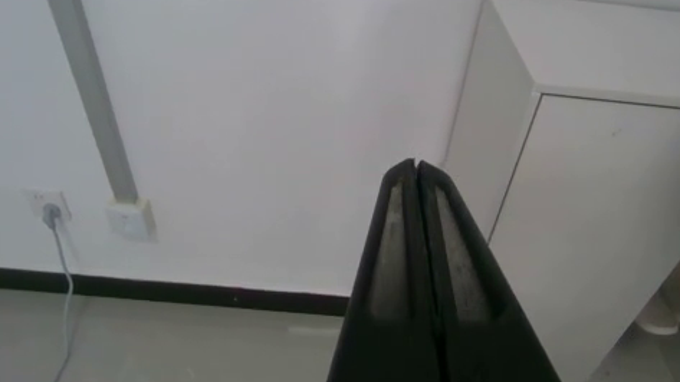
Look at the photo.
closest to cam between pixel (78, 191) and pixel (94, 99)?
pixel (94, 99)
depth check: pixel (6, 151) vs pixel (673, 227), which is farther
pixel (6, 151)
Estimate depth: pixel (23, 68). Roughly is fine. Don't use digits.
twenty-eight inches
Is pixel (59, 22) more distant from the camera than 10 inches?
yes
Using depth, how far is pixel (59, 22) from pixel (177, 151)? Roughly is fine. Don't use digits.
nine inches
